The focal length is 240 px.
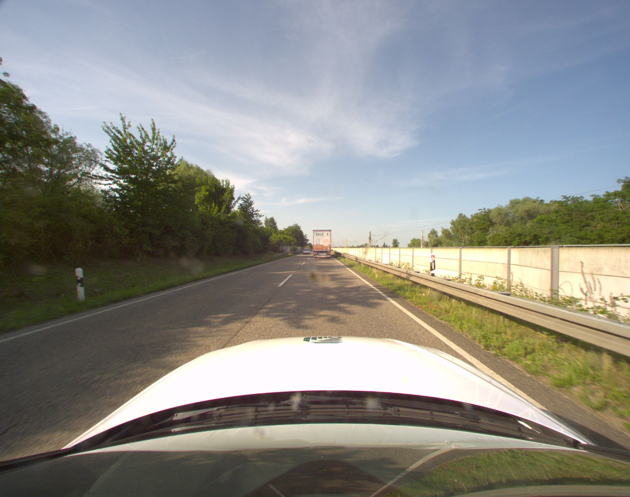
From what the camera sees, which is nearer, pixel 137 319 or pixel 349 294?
pixel 137 319

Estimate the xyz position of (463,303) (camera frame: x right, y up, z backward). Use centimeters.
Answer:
(368, -143, -604)

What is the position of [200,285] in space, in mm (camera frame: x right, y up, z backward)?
(-4905, -1591, -9758)

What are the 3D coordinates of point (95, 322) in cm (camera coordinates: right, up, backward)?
(-479, -158, -503)

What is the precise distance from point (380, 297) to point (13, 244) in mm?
12400

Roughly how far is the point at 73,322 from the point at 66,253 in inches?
293

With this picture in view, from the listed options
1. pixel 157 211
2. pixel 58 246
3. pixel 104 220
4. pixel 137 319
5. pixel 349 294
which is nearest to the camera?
pixel 137 319

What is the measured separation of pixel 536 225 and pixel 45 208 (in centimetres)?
6938

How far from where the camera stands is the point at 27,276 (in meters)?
8.04

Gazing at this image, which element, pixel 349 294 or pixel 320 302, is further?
pixel 349 294

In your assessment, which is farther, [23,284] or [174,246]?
[174,246]

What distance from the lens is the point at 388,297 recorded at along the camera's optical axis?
23.7 ft

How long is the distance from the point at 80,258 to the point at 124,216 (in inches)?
175

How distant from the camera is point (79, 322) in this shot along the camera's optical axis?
4.97 meters

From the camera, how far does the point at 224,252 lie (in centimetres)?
2555

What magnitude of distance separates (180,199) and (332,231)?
67.2 feet

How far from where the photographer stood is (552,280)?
10.4 metres

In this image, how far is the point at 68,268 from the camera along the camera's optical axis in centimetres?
967

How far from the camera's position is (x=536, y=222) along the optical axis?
50239 millimetres

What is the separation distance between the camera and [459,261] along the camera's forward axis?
799 inches

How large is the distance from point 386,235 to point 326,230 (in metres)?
28.5

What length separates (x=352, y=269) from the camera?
16.5m

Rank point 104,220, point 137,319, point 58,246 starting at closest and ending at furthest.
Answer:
point 137,319
point 58,246
point 104,220
